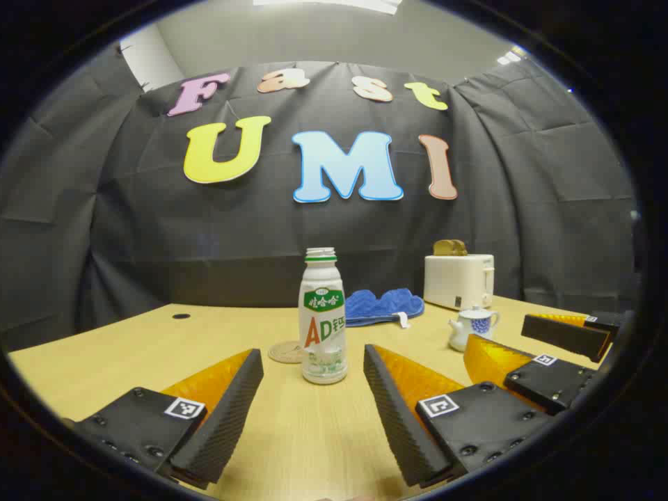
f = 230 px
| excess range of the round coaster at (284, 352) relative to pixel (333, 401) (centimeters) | 13.7 |
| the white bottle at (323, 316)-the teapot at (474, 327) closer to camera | white bottle |
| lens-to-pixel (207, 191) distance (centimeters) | 62.4 |
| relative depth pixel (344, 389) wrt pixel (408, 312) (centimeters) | -27.7 |
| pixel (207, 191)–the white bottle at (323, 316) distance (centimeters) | 63.7 |
